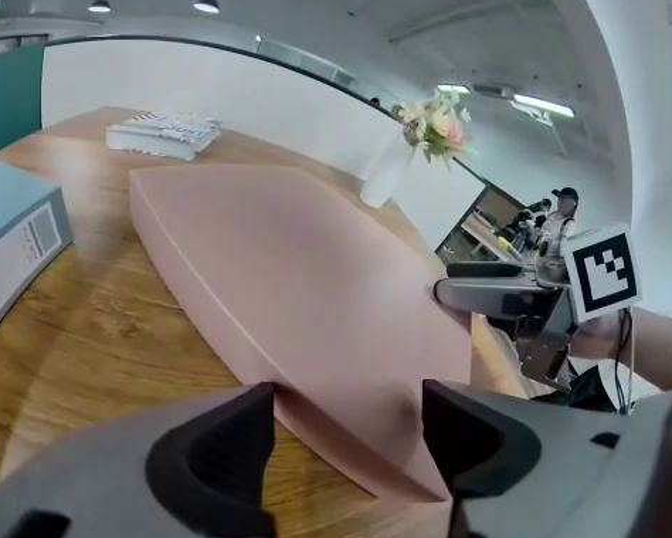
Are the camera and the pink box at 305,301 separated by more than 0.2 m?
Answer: no
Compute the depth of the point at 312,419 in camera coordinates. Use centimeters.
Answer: I'd estimate 8.1 cm.
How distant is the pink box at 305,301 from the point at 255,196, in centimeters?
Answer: Looks like 9.4 cm.
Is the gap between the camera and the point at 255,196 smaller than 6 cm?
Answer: no
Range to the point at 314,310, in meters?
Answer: About 0.108 m.
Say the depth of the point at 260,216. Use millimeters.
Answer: Roughly 139 mm.
